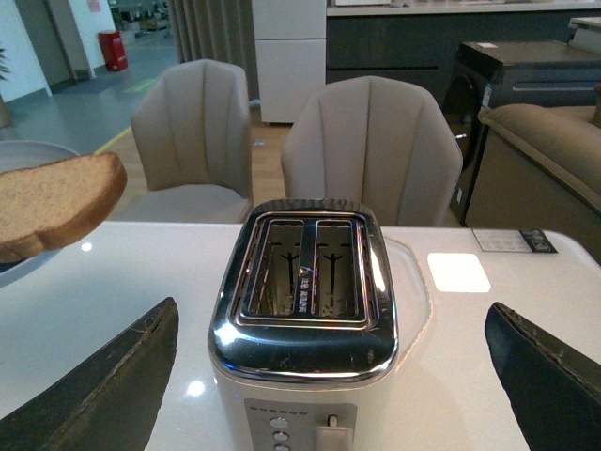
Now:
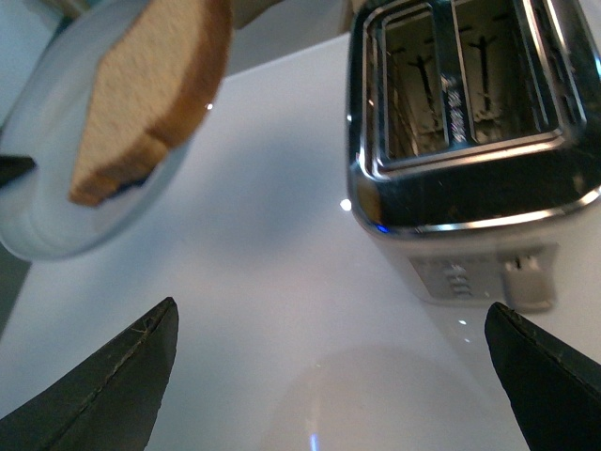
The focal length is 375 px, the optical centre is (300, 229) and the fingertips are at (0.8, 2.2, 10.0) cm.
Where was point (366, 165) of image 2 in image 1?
[231, 314]
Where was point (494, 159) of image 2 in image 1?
[321, 328]
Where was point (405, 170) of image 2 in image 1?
[258, 323]
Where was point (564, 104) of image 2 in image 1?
[370, 306]
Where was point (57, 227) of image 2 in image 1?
out of view
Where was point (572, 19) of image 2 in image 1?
[380, 256]
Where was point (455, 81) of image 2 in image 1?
[307, 271]
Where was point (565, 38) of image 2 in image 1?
[376, 267]
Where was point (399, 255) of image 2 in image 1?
[237, 393]
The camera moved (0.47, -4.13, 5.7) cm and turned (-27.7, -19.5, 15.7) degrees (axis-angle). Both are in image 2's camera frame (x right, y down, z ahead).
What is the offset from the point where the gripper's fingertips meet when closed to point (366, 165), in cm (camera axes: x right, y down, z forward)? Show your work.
Match in image 1: (231, 314)
Lens distortion: small
With the camera's turn undone = (231, 314) rotated by (27.7, 19.5, -15.7) degrees = (361, 127)
Parallax in y = 127 − 165 = -38 px
Pixels from centre = 127 − 229 = -102 px
Depth = (focal length × move down − pixels from centre × move ahead) ÷ parallax = (375 × (-4.13) − (-102) × 5.7) ÷ (-38) = (-1548.75 − (-581.4)) ÷ (-38) = -967.35 ÷ (-38) = 25.5 cm
Right of the camera = (x − centre x) × depth ÷ focal length = (366 − 300) × 25.5 ÷ 375 = 4.5 cm
Down from the camera = (y − centre y) × depth ÷ focal length = (165 − 229) × 25.5 ÷ 375 = -4.4 cm
Offset = (right, down, depth) − fingertips = (4.5, -4.4, 25.5) − (0.8, 2.2, 10.0) = (3.7, -6.6, 15.5) cm
Is that point where the fingertips would close? no
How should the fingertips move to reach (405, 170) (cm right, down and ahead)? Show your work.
Match in image 1: (258, 323)
Lens distortion: small
With the camera's turn undone = (258, 323) rotated by (27.7, 19.5, -15.7) degrees = (390, 128)
Parallax in y = 128 − 170 = -42 px
Pixels from centre = 128 − 229 = -101 px
Depth = (focal length × move down − pixels from centre × move ahead) ÷ parallax = (375 × (-4.13) − (-101) × 5.7) ÷ (-42) = (-1548.75 − (-575.7)) ÷ (-42) = -973.05 ÷ (-42) = 23.2 cm
Right of the camera = (x − centre x) × depth ÷ focal length = (405 − 300) × 23.2 ÷ 375 = 6.5 cm
Down from the camera = (y − centre y) × depth ÷ focal length = (170 − 229) × 23.2 ÷ 375 = -3.7 cm
Offset = (right, down, depth) − fingertips = (6.5, -3.7, 23.2) − (0.8, 2.2, 10.0) = (5.7, -5.9, 13.2) cm
Is that point where the fingertips would close? no
